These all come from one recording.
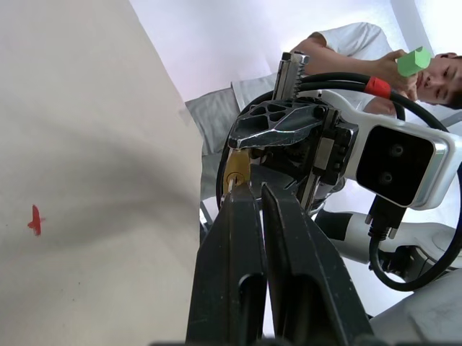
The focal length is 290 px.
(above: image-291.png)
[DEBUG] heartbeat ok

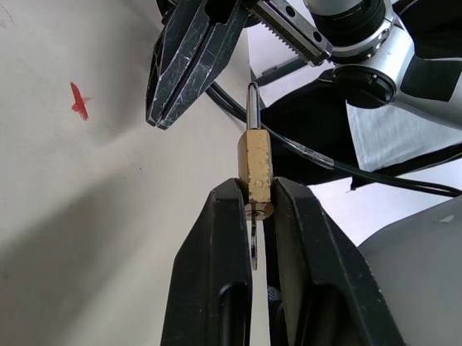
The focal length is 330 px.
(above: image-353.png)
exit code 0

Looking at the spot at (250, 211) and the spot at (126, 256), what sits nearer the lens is the spot at (250, 211).
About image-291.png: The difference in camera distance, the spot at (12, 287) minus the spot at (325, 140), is -5.1 centimeters.
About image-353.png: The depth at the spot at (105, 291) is 11.0 centimeters.
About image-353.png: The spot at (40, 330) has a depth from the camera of 8.8 centimeters.
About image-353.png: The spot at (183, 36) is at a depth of 12.8 centimeters.
